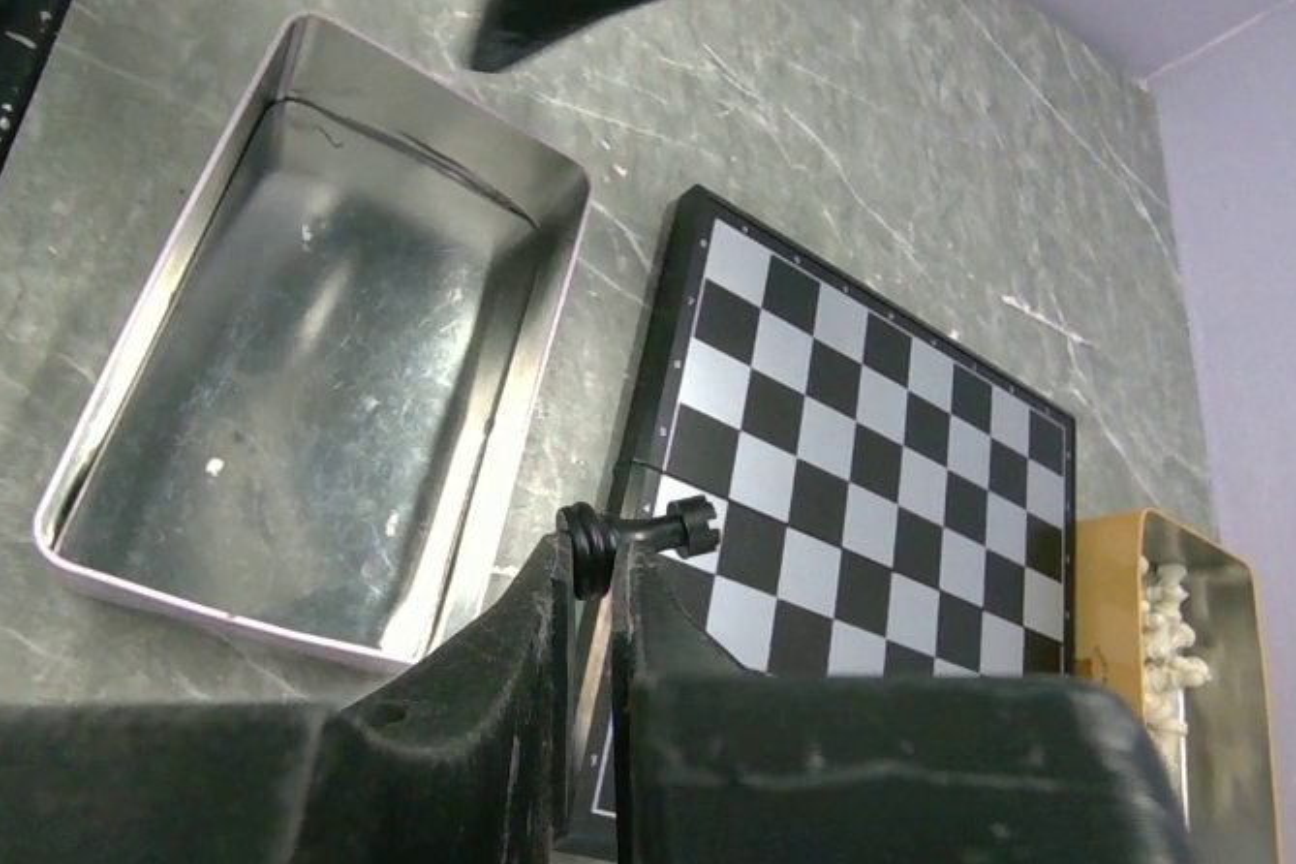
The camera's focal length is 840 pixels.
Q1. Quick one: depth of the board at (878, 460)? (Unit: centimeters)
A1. I'd say 40.0cm.

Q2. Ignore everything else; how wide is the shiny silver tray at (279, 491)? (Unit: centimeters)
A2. The shiny silver tray at (279, 491): about 13.3cm.

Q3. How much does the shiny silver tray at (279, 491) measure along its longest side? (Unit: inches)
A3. I make the shiny silver tray at (279, 491) about 7.6in.

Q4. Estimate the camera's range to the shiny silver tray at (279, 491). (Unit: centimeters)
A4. Its depth is about 27.4cm.

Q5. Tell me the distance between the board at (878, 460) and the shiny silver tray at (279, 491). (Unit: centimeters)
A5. Roughly 26.4cm in a straight line.

